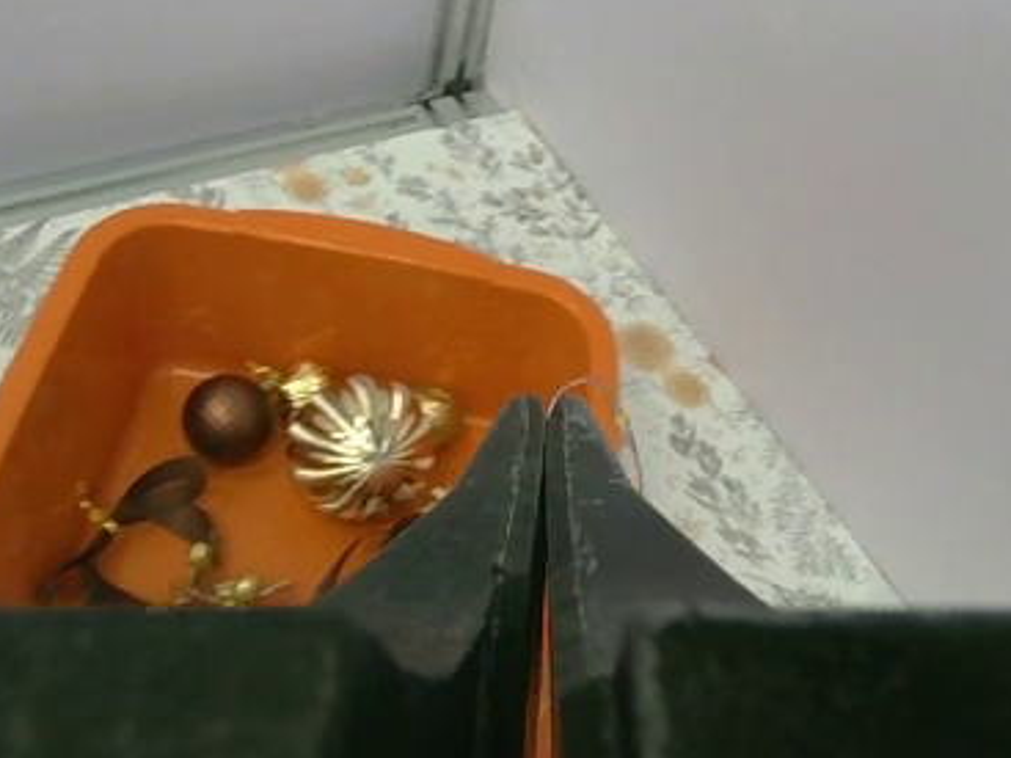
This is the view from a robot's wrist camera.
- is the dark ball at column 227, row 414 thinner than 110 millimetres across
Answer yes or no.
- yes
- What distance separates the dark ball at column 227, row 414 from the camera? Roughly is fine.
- Estimated at 56 centimetres.
